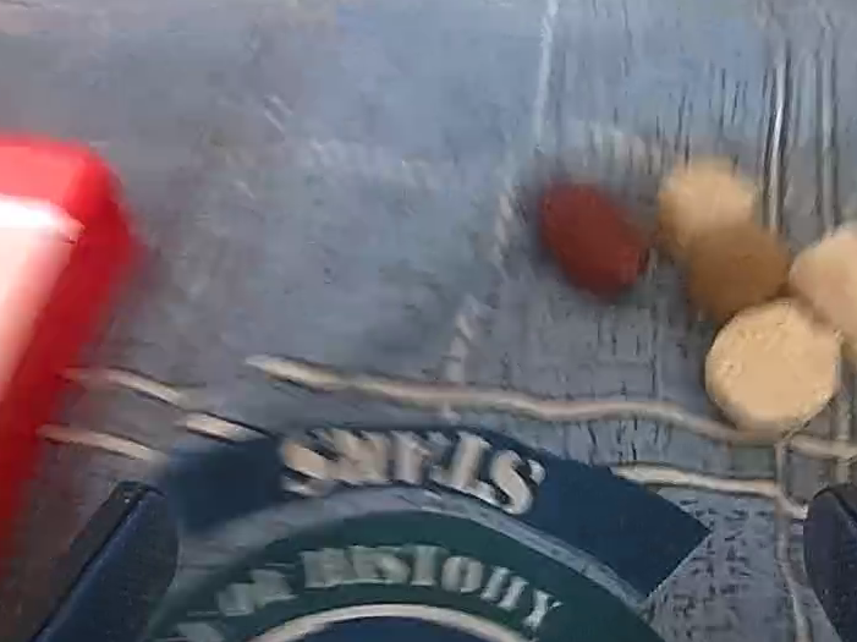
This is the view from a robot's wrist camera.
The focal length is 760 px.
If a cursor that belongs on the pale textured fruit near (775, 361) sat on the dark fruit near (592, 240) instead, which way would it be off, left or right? left
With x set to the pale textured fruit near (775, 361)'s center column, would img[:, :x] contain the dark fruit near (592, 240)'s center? yes
